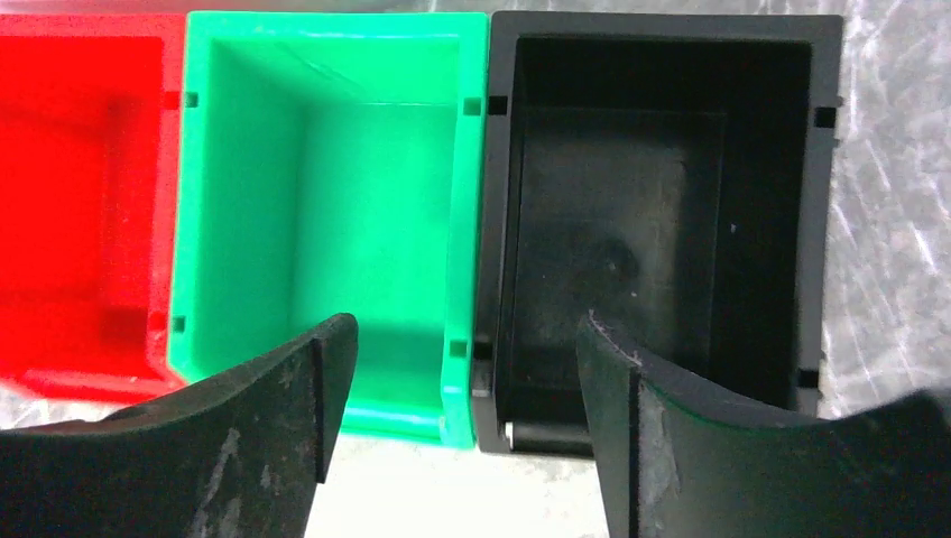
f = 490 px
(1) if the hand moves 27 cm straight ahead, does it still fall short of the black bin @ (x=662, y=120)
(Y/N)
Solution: N
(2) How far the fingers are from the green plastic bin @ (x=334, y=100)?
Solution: The fingertips are 16.6 cm from the green plastic bin @ (x=334, y=100).
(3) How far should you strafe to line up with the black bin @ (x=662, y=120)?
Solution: Roughly 9.5 cm right.
